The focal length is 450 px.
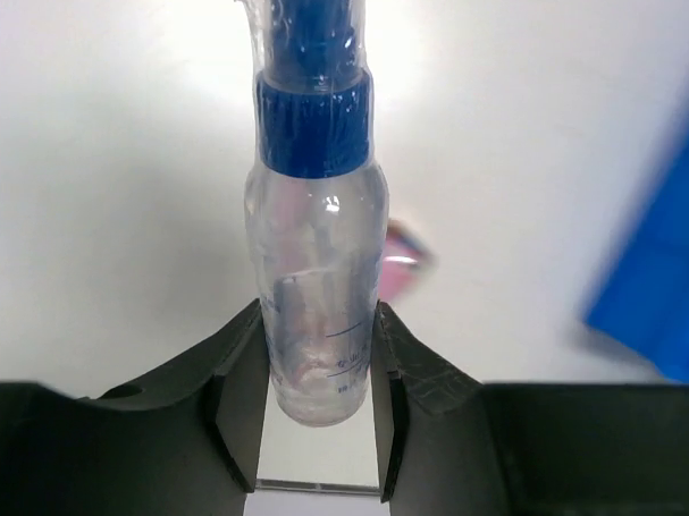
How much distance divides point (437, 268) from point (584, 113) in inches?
6.14

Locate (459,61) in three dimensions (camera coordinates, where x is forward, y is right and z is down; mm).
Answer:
(296, 76, -130)

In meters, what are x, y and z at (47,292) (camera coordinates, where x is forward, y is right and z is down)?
(0.282, -0.192, 0.022)

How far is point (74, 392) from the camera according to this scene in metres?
0.034

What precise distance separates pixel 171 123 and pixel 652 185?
1.207 feet

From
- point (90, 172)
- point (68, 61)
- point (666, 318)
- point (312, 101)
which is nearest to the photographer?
point (312, 101)

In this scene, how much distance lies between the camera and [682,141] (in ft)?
1.162

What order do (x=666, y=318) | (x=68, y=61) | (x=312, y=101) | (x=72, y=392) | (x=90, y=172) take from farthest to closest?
1. (x=666, y=318)
2. (x=90, y=172)
3. (x=68, y=61)
4. (x=312, y=101)
5. (x=72, y=392)

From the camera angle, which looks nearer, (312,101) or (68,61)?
(312,101)

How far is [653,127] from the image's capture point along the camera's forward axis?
13.61 inches

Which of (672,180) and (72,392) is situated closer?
(72,392)

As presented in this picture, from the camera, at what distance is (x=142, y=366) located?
0.312m

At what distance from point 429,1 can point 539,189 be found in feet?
0.515

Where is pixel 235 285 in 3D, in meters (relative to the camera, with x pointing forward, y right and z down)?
(0.309, -0.076, 0.019)

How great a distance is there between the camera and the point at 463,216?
33.3cm

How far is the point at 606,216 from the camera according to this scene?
362mm

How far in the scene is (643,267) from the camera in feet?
1.183

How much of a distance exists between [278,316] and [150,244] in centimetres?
20.0

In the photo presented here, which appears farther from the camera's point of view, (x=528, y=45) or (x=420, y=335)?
(x=420, y=335)

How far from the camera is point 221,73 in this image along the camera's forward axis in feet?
0.873

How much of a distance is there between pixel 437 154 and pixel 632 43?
6.44 inches

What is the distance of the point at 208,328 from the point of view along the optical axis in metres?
0.315

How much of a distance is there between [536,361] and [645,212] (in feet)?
0.503
